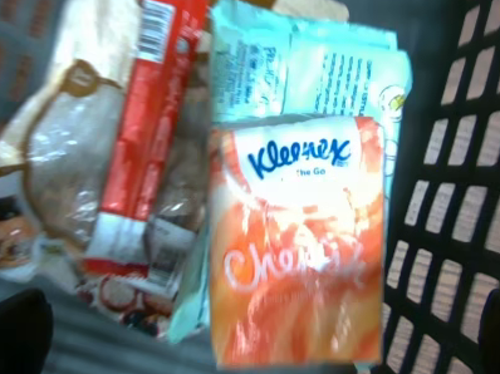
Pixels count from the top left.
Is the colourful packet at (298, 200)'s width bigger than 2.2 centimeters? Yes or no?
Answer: yes
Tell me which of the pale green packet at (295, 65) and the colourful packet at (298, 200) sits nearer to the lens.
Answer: colourful packet
